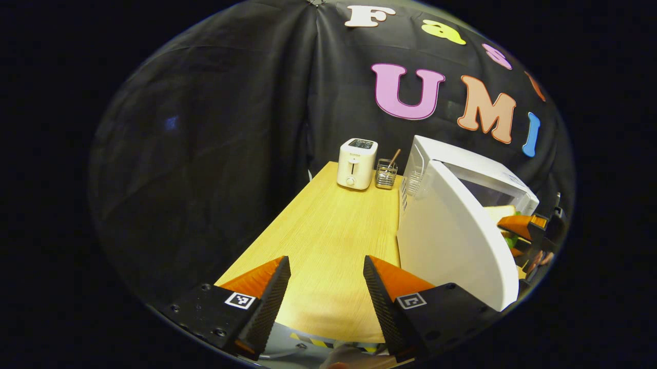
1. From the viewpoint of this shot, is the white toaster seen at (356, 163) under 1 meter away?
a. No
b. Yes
b
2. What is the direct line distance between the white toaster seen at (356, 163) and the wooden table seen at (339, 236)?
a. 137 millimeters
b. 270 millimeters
b
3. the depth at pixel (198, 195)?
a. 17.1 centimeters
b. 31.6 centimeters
b
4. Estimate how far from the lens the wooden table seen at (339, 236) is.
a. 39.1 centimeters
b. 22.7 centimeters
a
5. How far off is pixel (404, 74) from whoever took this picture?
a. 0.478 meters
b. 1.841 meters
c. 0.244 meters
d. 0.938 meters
a
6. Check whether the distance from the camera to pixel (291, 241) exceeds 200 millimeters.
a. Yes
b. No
a
